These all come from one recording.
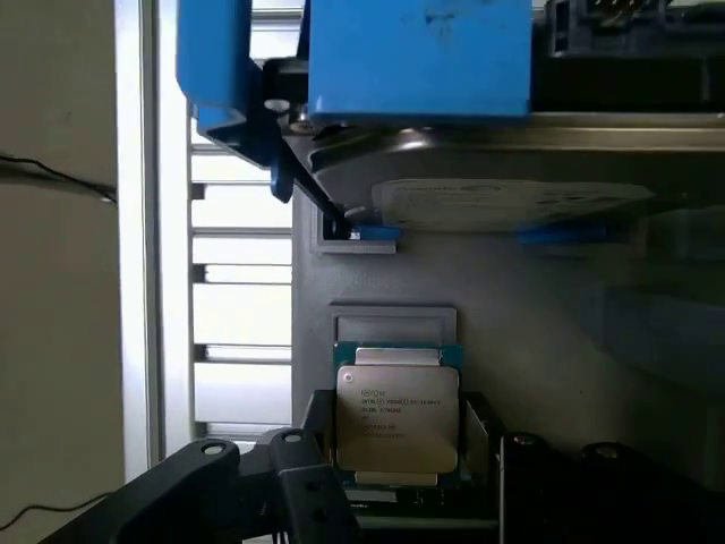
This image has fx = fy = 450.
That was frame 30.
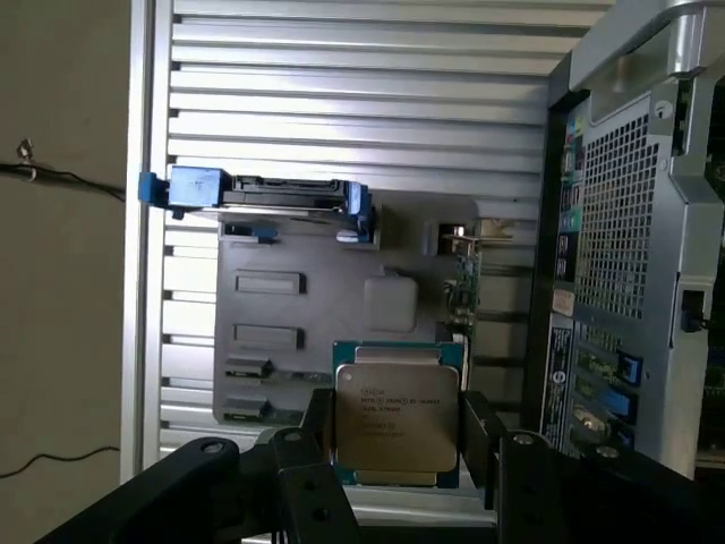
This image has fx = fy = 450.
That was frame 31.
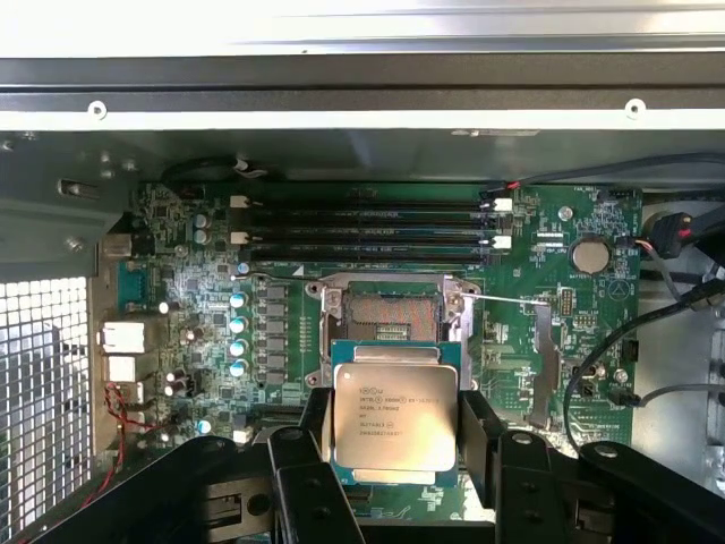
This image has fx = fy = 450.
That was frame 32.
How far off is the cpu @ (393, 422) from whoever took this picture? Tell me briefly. Looks like 14.0 centimetres.
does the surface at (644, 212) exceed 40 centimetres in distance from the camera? no
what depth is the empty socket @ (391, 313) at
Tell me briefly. Roughly 26.2 centimetres from the viewpoint.
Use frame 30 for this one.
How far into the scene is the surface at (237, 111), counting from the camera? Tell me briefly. 4.9 centimetres, roughly.
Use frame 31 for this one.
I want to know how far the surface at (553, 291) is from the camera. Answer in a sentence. The surface at (553, 291) sits about 35.3 centimetres away.
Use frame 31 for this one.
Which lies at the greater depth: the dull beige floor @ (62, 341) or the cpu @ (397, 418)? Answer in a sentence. It would be the dull beige floor.
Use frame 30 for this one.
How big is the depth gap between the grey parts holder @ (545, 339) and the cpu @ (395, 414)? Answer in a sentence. That's about 6.3 centimetres.
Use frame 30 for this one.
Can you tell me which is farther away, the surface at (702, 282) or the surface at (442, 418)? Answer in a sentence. The surface at (702, 282) is deeper.
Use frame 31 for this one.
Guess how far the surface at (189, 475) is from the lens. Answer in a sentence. The surface at (189, 475) sits about 8.6 centimetres away.
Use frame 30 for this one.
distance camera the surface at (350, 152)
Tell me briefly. 6.7 centimetres from the camera.
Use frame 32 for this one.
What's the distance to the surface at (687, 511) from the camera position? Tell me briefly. Maybe 7.8 centimetres.
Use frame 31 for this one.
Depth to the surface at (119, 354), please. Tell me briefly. Roughly 123.5 centimetres from the viewpoint.
